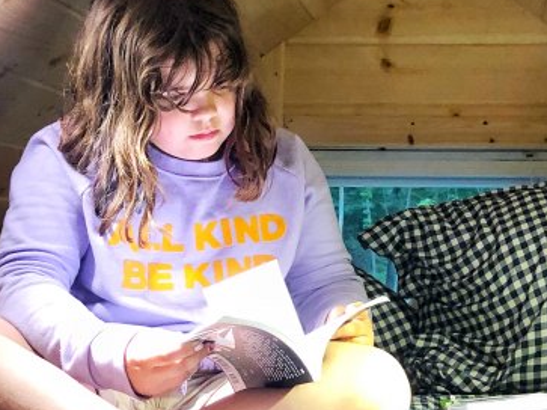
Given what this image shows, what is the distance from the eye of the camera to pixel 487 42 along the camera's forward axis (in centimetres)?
249

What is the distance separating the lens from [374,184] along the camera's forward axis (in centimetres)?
262

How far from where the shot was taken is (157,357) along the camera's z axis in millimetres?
1323

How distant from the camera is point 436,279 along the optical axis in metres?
1.94

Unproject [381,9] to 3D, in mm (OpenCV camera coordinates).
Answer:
(253, -455, 2538)

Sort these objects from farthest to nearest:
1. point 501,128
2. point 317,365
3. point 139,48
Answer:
point 501,128 → point 139,48 → point 317,365

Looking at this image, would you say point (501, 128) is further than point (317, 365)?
Yes

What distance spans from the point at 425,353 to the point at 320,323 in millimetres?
268

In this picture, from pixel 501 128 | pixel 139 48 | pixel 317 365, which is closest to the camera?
pixel 317 365

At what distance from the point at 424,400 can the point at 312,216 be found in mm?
349

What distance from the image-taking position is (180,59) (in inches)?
61.5

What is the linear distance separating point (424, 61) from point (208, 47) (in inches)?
40.9

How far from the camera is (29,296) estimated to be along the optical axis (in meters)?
1.47

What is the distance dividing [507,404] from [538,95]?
4.21 ft

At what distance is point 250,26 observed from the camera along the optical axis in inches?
91.8

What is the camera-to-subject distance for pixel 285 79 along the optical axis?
2.59 meters

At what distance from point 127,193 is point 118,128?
0.30ft

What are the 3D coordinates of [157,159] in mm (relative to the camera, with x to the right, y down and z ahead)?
(-171, -69, 1686)

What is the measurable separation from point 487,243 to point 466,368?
0.23 metres

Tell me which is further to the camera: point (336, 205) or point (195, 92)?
point (336, 205)

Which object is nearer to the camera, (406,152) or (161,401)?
(161,401)

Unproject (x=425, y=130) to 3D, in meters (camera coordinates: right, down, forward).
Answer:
(0.35, -0.17, 2.51)

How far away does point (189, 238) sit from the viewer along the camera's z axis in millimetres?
1653
